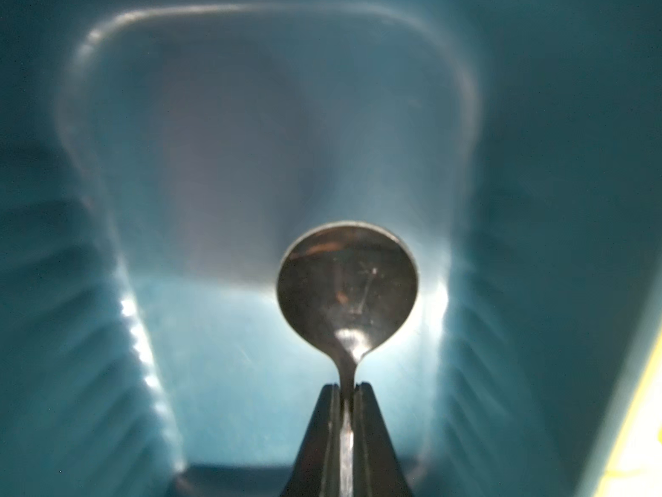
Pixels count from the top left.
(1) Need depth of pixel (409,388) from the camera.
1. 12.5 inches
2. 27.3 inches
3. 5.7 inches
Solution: 3
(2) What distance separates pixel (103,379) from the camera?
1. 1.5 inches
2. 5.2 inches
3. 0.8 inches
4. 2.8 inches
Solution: 2
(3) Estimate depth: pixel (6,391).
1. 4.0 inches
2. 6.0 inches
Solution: 1
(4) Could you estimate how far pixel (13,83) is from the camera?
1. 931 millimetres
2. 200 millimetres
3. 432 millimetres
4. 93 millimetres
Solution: 4
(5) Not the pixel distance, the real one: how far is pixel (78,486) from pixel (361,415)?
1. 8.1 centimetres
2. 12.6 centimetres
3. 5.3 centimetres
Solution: 2
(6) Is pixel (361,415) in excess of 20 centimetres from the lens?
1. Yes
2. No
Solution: 2
